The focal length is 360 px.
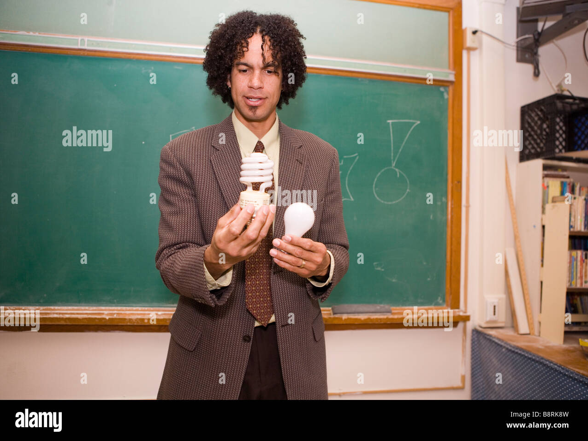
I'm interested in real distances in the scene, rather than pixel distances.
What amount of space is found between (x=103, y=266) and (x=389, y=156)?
195 cm

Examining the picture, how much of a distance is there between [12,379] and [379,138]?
2700mm

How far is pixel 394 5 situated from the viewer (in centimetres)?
241

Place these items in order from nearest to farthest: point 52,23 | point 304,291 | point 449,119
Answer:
point 304,291 < point 52,23 < point 449,119

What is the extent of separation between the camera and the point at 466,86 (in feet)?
8.25

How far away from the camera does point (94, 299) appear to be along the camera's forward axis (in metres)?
2.15

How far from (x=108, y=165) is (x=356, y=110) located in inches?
63.2

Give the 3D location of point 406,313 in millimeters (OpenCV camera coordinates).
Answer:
(749, 621, 2383)

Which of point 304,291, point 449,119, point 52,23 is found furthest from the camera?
point 449,119

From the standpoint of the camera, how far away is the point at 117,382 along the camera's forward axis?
7.07 feet

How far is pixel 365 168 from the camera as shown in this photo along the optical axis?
2.40 m

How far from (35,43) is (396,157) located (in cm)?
231

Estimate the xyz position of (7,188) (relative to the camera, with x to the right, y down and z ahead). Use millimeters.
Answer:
(-1669, -187, 2071)

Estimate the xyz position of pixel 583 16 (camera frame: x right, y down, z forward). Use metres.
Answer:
(1.89, -1.33, 2.34)

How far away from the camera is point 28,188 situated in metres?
2.09

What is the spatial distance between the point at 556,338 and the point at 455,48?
2031 mm

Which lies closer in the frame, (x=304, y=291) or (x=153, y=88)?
(x=304, y=291)

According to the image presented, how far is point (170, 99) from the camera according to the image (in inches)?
86.4

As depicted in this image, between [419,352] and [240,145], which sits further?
[419,352]

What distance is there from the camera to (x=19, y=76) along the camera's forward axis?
2.08m

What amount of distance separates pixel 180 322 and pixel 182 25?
1830 millimetres

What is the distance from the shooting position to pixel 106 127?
7.05ft

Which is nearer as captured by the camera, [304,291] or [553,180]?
[304,291]
